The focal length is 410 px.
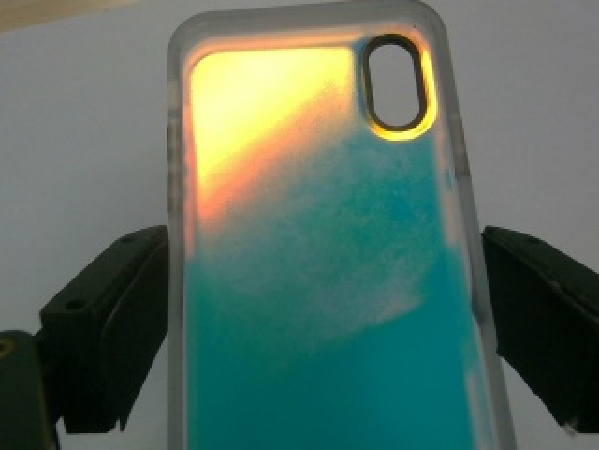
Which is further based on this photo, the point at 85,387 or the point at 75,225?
the point at 75,225

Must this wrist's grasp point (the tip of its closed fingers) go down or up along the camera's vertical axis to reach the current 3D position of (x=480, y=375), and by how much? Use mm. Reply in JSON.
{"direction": "down", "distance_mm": 22}

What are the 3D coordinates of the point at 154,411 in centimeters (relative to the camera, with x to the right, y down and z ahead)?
(-5.5, 7.1, 15.1)

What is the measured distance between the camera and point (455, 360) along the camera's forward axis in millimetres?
80

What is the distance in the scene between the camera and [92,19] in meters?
0.287

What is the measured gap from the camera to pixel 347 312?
3.21 inches

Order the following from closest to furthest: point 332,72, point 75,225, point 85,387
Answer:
point 85,387, point 332,72, point 75,225

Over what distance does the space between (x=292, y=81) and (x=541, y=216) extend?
6.96 inches

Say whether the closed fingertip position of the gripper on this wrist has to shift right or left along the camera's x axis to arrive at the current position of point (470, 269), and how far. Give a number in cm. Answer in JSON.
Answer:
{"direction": "right", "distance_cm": 3.0}

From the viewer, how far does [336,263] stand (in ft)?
0.273

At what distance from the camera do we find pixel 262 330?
81mm

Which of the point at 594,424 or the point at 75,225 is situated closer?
the point at 594,424

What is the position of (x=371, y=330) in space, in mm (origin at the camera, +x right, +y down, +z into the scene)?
(14, 21, 81)

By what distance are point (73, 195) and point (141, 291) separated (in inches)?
6.19

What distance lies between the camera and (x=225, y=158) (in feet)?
0.289

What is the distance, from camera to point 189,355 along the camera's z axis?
79 millimetres

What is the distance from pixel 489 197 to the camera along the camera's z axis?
21.7cm

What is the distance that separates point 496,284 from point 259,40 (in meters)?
0.075

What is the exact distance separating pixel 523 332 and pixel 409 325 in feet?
0.071

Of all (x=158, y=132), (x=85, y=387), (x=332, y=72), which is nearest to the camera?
(x=85, y=387)

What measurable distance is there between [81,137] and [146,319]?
0.616ft

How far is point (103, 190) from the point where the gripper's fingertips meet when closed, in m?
0.145

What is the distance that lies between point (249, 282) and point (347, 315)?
2.1 cm

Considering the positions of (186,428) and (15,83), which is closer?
(186,428)

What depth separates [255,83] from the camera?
92mm

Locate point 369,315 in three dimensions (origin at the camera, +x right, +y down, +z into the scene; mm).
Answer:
(14, 18, 81)

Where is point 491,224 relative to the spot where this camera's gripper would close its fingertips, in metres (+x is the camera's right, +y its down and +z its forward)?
(0.091, -0.008, 0.094)
